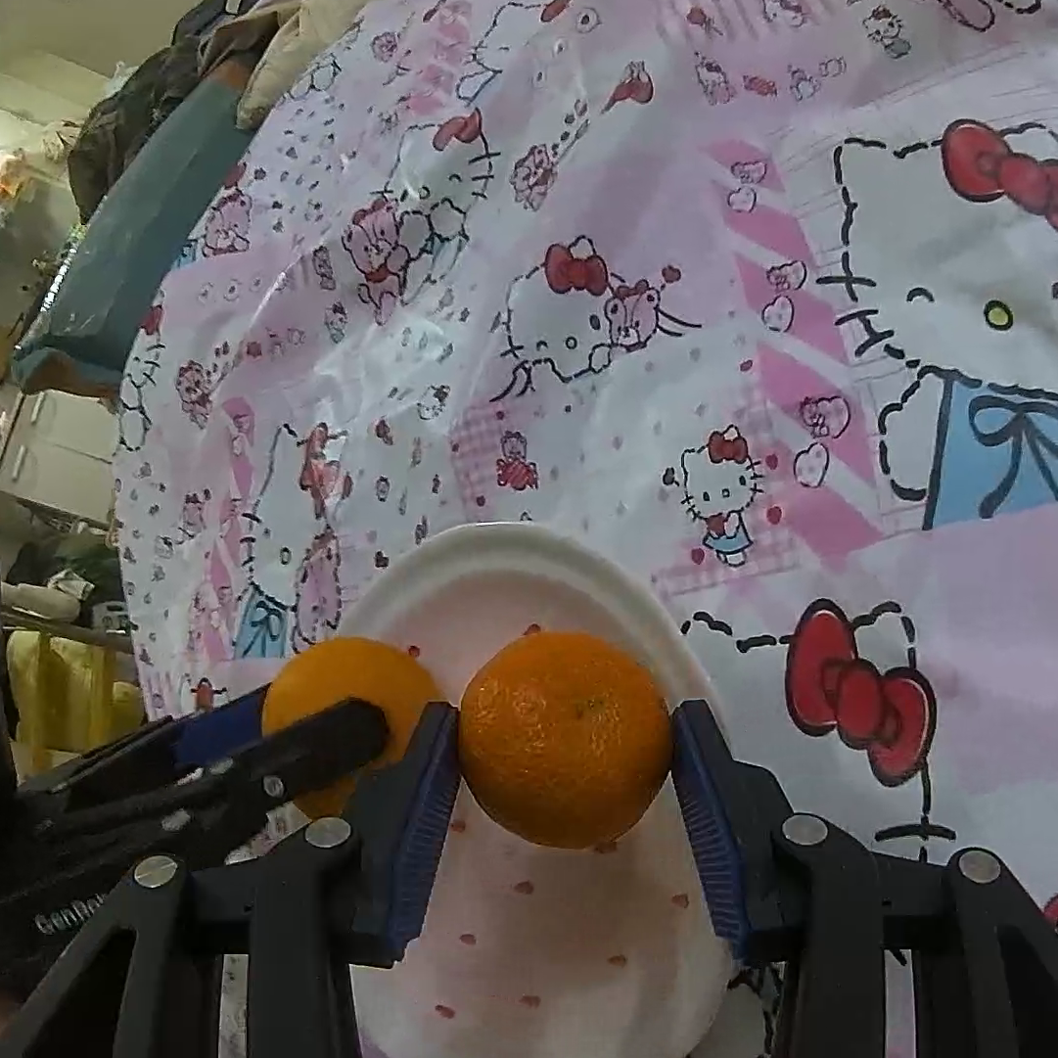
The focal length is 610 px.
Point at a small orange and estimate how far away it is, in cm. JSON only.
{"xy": [566, 729], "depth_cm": 10.3}
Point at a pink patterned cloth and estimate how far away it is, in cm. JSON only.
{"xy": [913, 288], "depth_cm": 13.4}
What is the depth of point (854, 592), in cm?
13.3
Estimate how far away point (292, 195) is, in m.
0.376
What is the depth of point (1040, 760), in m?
0.092
